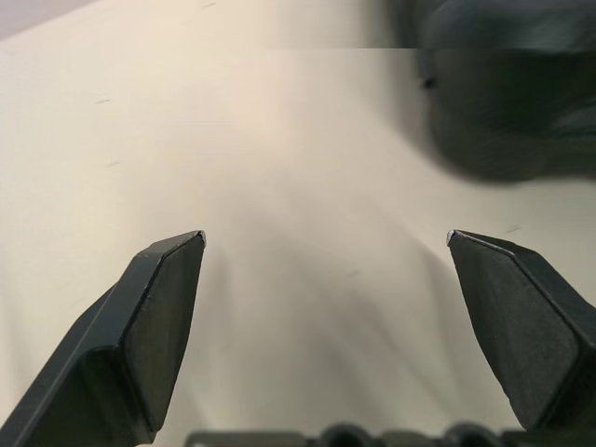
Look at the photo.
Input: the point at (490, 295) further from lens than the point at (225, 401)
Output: no
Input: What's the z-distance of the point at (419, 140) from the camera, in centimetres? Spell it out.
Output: fifteen centimetres
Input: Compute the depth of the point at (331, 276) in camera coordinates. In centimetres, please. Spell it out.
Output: thirteen centimetres
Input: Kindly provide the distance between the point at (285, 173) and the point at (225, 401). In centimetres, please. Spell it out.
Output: nine centimetres
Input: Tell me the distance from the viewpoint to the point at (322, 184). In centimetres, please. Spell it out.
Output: fifteen centimetres
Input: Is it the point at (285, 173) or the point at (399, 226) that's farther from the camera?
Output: the point at (285, 173)
